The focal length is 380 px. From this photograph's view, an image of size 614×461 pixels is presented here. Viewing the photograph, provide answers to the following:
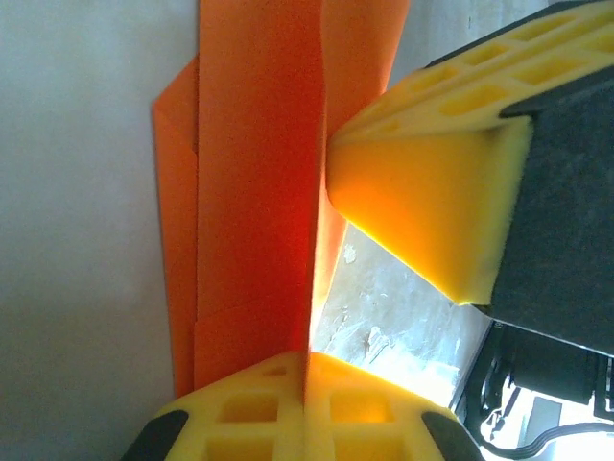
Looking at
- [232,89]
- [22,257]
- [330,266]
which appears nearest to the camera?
[22,257]

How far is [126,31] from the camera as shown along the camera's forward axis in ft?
0.200

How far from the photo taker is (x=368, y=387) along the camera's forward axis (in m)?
0.072

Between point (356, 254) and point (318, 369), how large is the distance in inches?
2.10

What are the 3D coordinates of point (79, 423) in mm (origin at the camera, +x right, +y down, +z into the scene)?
(-36, 31, 60)

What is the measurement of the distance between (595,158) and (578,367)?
1.059 ft

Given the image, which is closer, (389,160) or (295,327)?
(389,160)

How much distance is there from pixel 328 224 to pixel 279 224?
0.017 meters

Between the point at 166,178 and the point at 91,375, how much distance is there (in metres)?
0.035

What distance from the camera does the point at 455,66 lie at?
0.086 metres

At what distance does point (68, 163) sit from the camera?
56 millimetres

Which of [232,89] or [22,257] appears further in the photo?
[232,89]

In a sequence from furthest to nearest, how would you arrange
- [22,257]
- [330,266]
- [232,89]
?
[330,266] > [232,89] > [22,257]

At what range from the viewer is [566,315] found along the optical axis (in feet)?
0.214

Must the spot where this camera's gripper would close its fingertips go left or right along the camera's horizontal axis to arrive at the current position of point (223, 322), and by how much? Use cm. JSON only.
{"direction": "left", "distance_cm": 1.7}

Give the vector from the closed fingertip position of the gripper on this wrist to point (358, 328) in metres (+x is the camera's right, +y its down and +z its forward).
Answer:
(0.019, -0.001, 0.039)

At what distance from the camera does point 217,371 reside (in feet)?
0.263

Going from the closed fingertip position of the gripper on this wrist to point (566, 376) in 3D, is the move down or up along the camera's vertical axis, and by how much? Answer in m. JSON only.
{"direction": "down", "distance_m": 0.080}

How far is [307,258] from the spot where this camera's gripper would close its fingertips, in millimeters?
28

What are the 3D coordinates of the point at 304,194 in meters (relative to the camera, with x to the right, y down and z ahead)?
(0.001, -0.010, 0.096)

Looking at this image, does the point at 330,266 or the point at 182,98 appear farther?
the point at 330,266

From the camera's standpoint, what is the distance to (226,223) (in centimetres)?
7.9

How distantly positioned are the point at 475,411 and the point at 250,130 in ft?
0.918

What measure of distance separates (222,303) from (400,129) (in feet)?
0.164

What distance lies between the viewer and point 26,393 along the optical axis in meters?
0.054

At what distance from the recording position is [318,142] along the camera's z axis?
0.092 meters

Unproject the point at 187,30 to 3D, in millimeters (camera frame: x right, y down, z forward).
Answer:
(-21, -38, 70)
